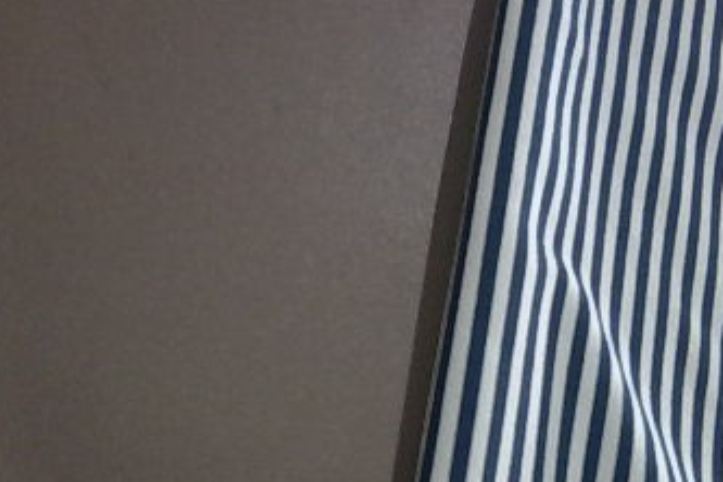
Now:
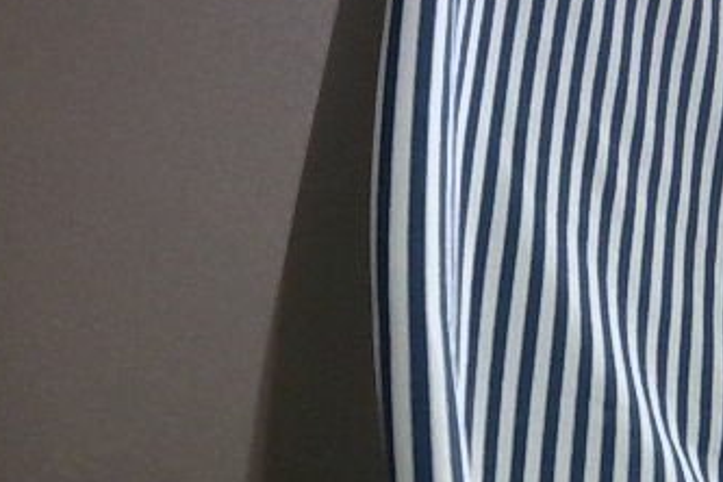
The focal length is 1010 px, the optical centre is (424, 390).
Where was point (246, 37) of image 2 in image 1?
[345, 268]
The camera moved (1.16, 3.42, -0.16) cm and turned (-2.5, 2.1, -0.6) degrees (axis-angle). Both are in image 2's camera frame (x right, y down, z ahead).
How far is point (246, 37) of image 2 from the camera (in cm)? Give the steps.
In image 1: (345, 268)
Lens distortion: small
With the camera's turn undone = (345, 268) rotated by (2.5, -2.1, 0.6) degrees = (309, 221)
Shift in y = 221 - 37 = 184 px
Pixels from centre = 221 - 390 = -169 px
Depth = (focal length * move down - pixels from centre * move ahead) / shift = (1010 * 3.42 - (-169) * (-0.16)) / 184 = (3454.2 - 27.04) / 184 = 3427.16 / 184 = 18.6 cm
